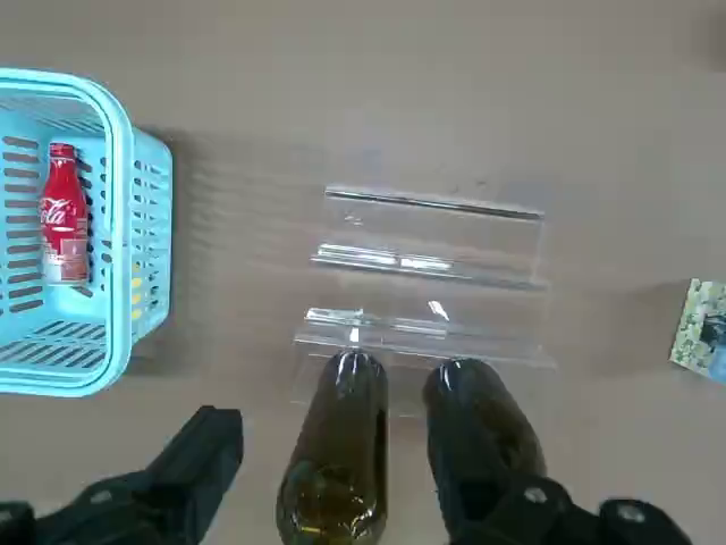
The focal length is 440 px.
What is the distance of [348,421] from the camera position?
0.332 m

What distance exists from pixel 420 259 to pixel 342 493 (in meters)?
0.384

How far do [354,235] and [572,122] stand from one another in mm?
323

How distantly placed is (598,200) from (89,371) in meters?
0.658

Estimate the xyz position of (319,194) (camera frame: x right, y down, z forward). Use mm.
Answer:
(-64, -112, 594)

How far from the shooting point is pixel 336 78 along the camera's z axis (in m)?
0.571

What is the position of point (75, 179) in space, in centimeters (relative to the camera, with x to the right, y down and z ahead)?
(-38.7, -12.9, 57.7)

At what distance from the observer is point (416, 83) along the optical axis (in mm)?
569

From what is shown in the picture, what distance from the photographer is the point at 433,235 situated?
59.9cm

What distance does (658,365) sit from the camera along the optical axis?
61.9 centimetres

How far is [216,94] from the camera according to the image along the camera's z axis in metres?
0.578

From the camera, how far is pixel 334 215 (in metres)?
0.598

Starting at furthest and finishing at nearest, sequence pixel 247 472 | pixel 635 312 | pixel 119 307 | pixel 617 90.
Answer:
pixel 247 472
pixel 635 312
pixel 617 90
pixel 119 307

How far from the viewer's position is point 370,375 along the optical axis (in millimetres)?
417

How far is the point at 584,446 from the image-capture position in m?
0.640

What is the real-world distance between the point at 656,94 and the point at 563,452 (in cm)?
50.8

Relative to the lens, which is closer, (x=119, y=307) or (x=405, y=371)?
(x=119, y=307)

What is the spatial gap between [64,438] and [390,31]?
2.469 feet

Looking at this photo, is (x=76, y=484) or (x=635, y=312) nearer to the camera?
(x=635, y=312)

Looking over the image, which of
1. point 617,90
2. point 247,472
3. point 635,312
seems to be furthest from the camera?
point 247,472

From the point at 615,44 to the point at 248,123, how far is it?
484 mm

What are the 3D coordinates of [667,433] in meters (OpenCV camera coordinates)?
(0.439, 0.227, 0.634)

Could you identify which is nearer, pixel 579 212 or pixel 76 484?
pixel 579 212
